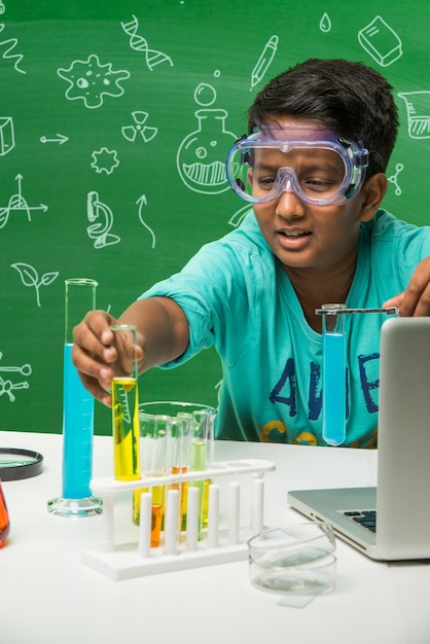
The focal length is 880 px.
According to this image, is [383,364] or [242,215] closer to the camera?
[383,364]

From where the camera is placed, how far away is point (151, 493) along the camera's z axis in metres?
0.98

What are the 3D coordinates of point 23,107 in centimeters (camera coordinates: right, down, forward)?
(-63, -70, 288)

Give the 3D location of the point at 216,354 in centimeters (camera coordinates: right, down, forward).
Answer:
(0, 10, 281)

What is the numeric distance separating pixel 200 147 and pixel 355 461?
62.7 inches

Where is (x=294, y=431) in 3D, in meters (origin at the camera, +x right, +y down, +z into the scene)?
(0.16, 0.22, 1.77)

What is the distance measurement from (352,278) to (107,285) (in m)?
1.21

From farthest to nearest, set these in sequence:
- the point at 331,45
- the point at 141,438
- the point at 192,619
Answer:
the point at 331,45
the point at 141,438
the point at 192,619

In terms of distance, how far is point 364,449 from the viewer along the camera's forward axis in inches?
61.9

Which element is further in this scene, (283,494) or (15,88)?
(15,88)

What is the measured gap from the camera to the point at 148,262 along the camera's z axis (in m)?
2.84

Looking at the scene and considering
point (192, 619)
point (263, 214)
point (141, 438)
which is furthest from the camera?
point (263, 214)

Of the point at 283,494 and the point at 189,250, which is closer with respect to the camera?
the point at 283,494

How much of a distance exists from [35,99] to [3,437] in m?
1.59

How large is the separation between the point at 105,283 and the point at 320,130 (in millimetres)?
1375

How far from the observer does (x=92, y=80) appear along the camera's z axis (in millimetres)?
2846

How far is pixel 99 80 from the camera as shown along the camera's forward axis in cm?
284

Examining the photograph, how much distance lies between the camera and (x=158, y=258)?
2.83 m

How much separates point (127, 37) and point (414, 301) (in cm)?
184

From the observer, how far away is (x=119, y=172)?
112 inches

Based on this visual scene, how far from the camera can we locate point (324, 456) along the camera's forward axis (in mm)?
1476

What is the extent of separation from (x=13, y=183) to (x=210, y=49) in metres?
0.77

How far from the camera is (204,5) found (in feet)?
9.08
